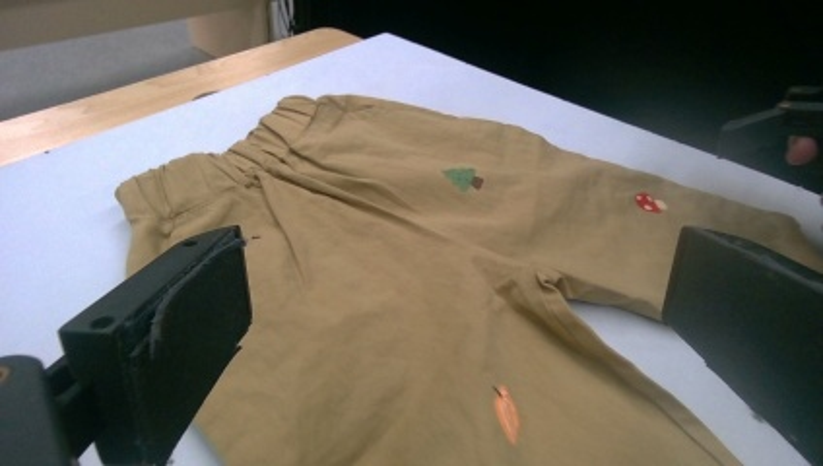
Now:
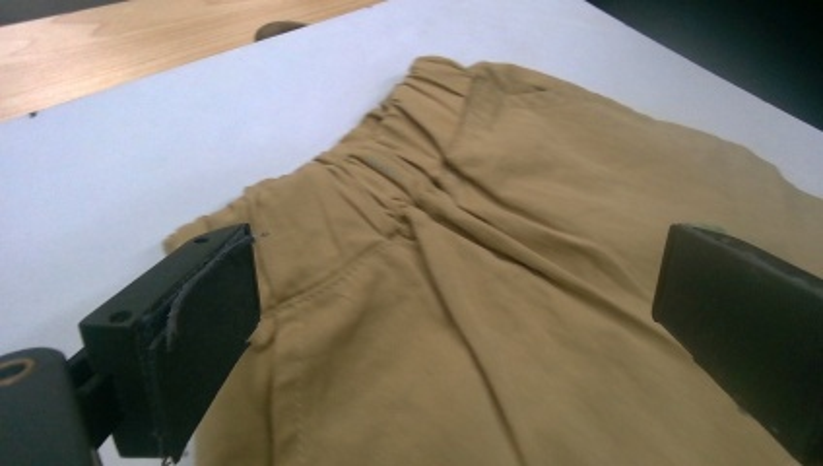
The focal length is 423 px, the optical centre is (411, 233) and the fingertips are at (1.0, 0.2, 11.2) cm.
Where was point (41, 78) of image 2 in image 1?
[51, 139]
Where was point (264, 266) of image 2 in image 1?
[167, 197]
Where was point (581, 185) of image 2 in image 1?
[381, 155]
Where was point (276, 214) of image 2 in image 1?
[174, 173]
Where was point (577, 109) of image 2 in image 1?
[393, 116]
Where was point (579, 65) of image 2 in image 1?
[417, 91]
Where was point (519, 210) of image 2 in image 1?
[333, 170]
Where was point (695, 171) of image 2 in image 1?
[477, 143]
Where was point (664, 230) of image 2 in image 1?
[436, 173]
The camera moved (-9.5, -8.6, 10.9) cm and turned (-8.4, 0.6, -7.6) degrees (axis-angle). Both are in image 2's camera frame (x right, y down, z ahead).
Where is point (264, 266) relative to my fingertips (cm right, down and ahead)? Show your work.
Same point in image 1: (167, 197)
Lens distortion: small
With the camera's turn undone = (167, 197) rotated by (8.4, -0.6, 7.6) degrees = (165, 99)
Shift in y = 99 - 266 = -167 px
Pixels from centre = 99 - 233 = -134 px
Depth = (focal length * move down - pixels from centre * move ahead) / shift = (423 * (-8.6) - (-134) * 10.9) / (-167) = (-3637.8 - (-1460.6)) / (-167) = -2177.2 / (-167) = 13.0 cm
Right of the camera = (x - centre x) * depth / focal length = (264 - 411) * 13.0 / 423 = -4.5 cm
Down from the camera = (y - centre y) * depth / focal length = (266 - 233) * 13.0 / 423 = 1.0 cm
Offset = (right, down, depth) - fingertips = (-4.5, 1.0, 13.0) - (1.0, 0.2, 11.2) = (-5.5, 0.8, 1.8) cm
Is that point where the fingertips would close? no
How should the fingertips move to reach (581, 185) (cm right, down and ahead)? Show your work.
Same point in image 1: (381, 155)
Lens distortion: small
With the camera's turn undone = (381, 155) rotated by (8.4, -0.6, 7.6) degrees = (391, 85)
Shift in x = 391 - 581 = -190 px
Pixels from centre = 391 - 411 = -20 px
Depth = (focal length * move right - pixels from centre * move ahead) / shift = (423 * (-9.5) - (-20) * 10.9) / (-190) = (-4018.5 - (-218)) / (-190) = -3800.5 / (-190) = 20.0 cm
Right of the camera = (x - centre x) * depth / focal length = (581 - 411) * 20.0 / 423 = 8.0 cm
Down from the camera = (y - centre y) * depth / focal length = (185 - 233) * 20.0 / 423 = -2.3 cm
Offset = (right, down, depth) - fingertips = (8.0, -2.3, 20.0) - (1.0, 0.2, 11.2) = (7.0, -2.5, 8.8) cm
Is that point where the fingertips would close? no
